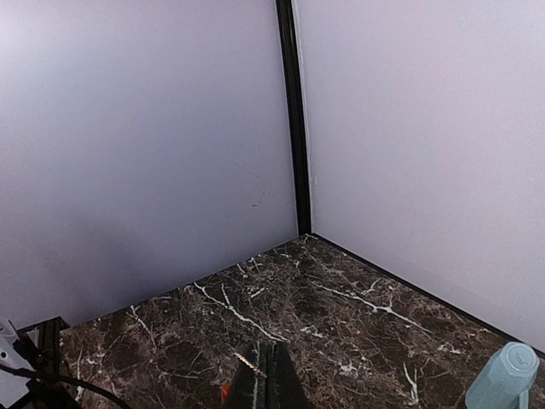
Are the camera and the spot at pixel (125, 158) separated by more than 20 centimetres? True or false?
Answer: true
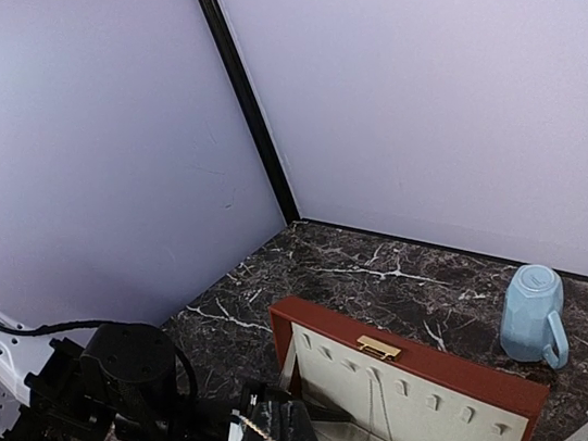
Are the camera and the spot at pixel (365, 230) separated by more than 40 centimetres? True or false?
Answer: true
